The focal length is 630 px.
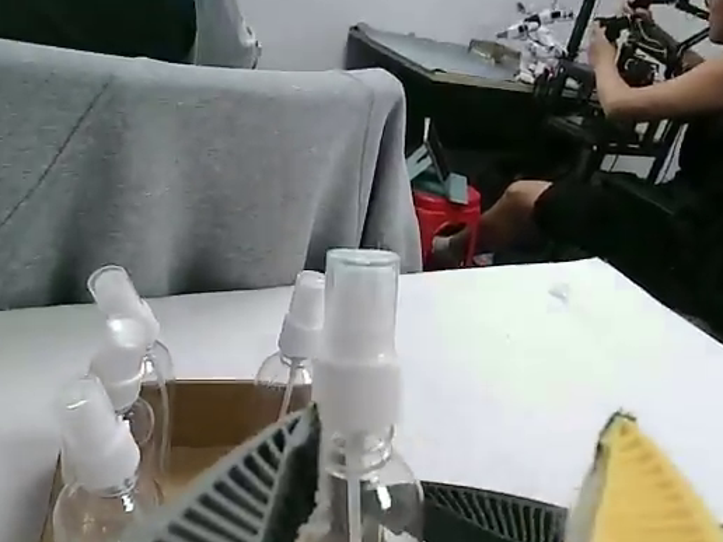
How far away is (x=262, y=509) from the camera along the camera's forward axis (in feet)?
0.304

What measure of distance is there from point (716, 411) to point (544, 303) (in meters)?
0.187

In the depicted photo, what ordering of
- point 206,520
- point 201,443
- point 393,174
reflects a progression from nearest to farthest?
point 206,520 < point 201,443 < point 393,174

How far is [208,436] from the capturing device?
1.338 ft

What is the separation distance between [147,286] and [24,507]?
234 millimetres

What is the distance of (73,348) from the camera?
0.474 meters

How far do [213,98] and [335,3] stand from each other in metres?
1.905

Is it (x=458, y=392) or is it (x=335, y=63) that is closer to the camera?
(x=458, y=392)

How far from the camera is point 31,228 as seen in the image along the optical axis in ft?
1.641

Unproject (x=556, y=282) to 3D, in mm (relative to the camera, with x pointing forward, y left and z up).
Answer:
(714, -222, -13)

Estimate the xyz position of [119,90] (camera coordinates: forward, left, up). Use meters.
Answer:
(0.464, 0.174, 0.130)

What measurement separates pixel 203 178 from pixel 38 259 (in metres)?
0.146

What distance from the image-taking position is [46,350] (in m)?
0.467

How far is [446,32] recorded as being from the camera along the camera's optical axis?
96.14 inches

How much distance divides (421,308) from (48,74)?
36.2 cm

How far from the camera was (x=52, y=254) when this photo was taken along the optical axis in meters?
0.518

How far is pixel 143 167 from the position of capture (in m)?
0.504

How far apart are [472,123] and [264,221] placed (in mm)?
1732

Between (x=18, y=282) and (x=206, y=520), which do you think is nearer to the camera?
(x=206, y=520)

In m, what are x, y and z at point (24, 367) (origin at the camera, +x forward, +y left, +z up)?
(0.448, 0.237, -0.068)

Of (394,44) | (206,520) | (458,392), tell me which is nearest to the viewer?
(206,520)

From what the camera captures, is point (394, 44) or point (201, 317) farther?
point (394, 44)

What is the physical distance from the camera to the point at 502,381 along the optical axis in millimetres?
534
